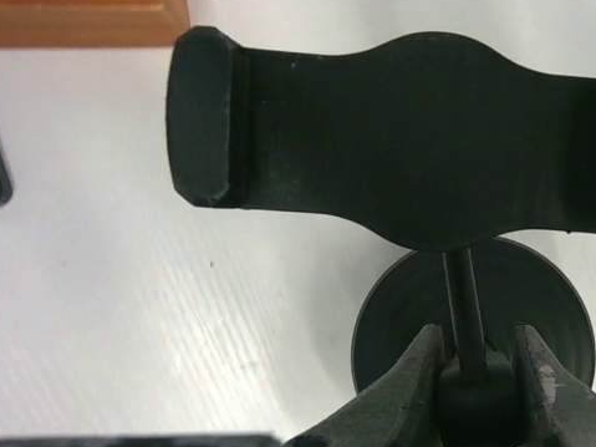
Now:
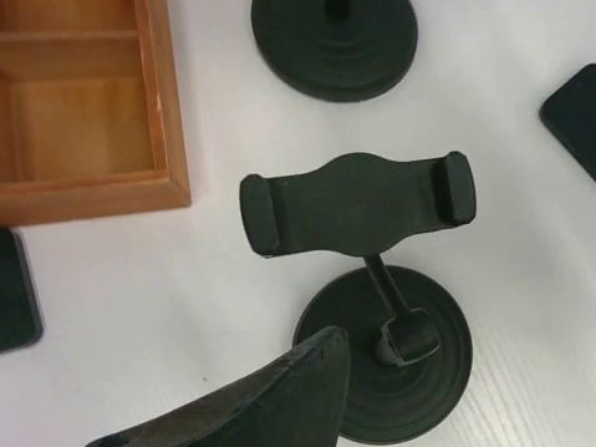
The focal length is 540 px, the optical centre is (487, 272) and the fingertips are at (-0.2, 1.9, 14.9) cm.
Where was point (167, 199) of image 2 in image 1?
[162, 34]
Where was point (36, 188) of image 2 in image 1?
out of view
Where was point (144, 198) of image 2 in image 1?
[132, 29]
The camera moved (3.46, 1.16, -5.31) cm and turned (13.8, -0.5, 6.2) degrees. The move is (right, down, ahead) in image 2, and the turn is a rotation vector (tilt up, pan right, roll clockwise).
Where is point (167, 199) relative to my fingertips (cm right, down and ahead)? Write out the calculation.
Same point in image 1: (162, 34)
Lens distortion: small, but the point shifts too little to triangulate reliably
Estimated depth ~ 31.4 cm
Right of the camera ~ -18.8 cm
Down from the camera ~ -4.2 cm
From the fingertips = (right, down, depth) - fingertips = (-18.8, -4.2, 31.4) - (-0.2, 1.9, 14.9) = (-18.6, -6.1, 16.5) cm
Would the fingertips close on that exact spot? no
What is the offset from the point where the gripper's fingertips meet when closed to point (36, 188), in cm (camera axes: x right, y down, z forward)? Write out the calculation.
Same point in image 1: out of view, so can't triangulate
Estimated depth ~ 27.0 cm
Right of the camera ~ -22.9 cm
Down from the camera ~ -4.2 cm
From the fingertips = (right, down, depth) - fingertips = (-22.9, -4.2, 27.0) - (-0.2, 1.9, 14.9) = (-22.7, -6.1, 12.1) cm
Would the fingertips close on that exact spot? no
